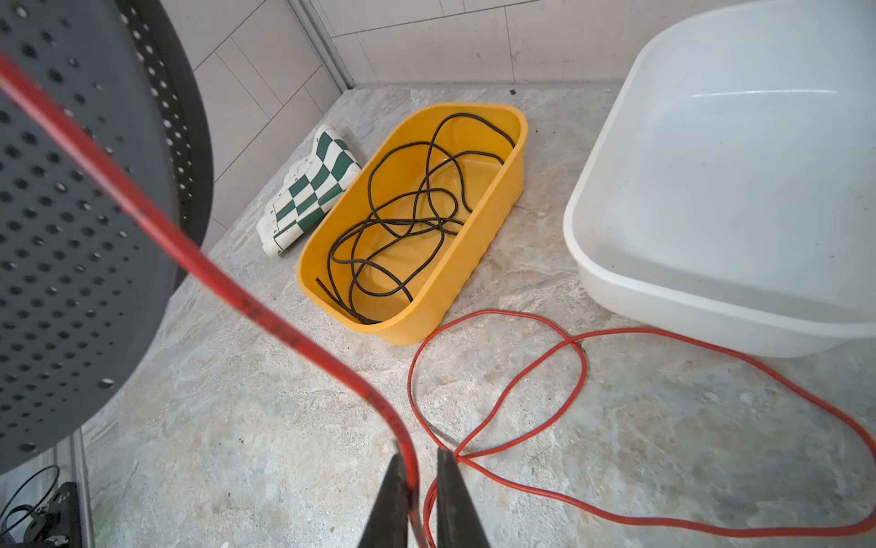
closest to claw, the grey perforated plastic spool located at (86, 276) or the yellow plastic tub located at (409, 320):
The grey perforated plastic spool
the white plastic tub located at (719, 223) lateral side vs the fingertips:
Right
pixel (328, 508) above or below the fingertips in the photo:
Below
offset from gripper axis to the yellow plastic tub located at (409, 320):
Left: 0.01 m, then down: 0.04 m
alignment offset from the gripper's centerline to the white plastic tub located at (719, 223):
Right: 0.22 m, then up: 0.03 m
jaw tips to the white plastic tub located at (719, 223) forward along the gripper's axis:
0.16 m
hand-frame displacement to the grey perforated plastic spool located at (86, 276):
Left: 0.09 m, then up: 0.05 m, then forward: 0.02 m
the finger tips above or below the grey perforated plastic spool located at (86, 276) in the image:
Below
